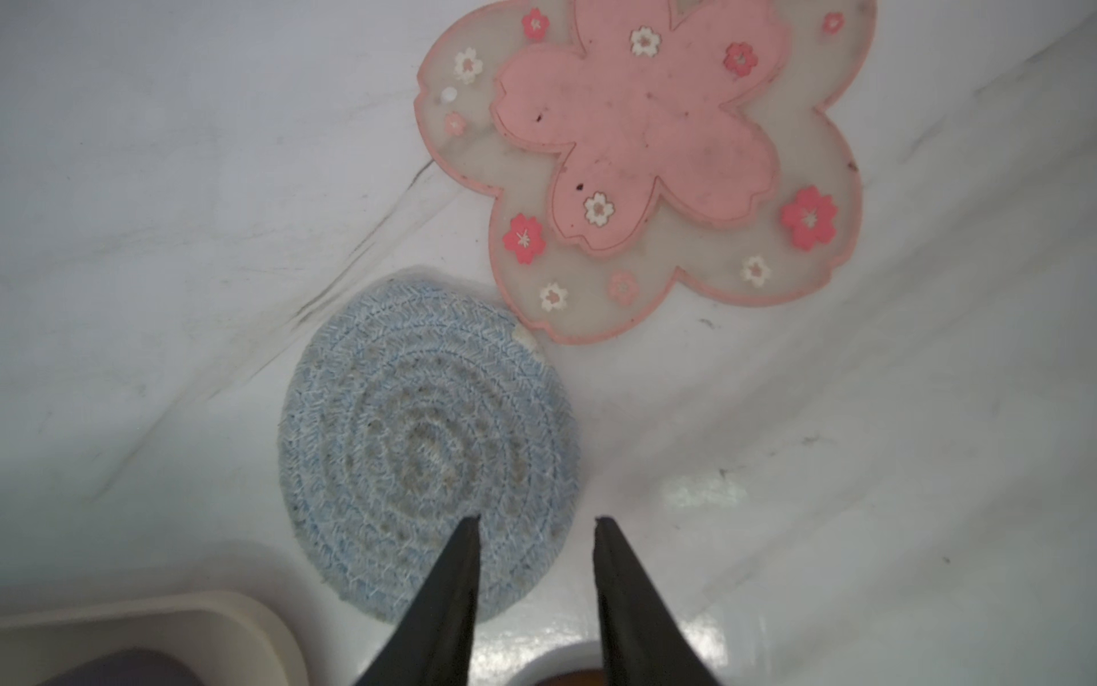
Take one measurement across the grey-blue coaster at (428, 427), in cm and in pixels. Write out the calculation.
Actual size ≈ 10.7 cm
Opposite edges: (280, 454), (577, 445)
Size in the image = √((577 − 280)² + (454 − 445)²) = 297 px
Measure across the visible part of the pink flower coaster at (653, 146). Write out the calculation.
Actual size ≈ 13.6 cm
Opposite edges: (447, 171), (857, 171)
Size in the image = 857 − 447 = 410 px
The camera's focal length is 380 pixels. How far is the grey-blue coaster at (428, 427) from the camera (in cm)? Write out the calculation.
Depth = focal length × actual size ÷ size in the image = 380 × 10.7 ÷ 297 = 13.7 cm
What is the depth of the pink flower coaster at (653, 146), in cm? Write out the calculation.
Depth = focal length × actual size ÷ size in the image = 380 × 13.6 ÷ 410 = 12.6 cm
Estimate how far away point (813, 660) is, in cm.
11.6
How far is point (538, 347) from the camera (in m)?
0.131
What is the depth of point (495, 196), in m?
0.137
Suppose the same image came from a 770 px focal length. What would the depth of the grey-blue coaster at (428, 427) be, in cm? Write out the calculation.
Depth = focal length × actual size ÷ size in the image = 770 × 10.7 ÷ 297 = 27.7 cm
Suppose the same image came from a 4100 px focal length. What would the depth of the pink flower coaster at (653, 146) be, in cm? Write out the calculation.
Depth = focal length × actual size ÷ size in the image = 4100 × 13.6 ÷ 410 = 136.0 cm
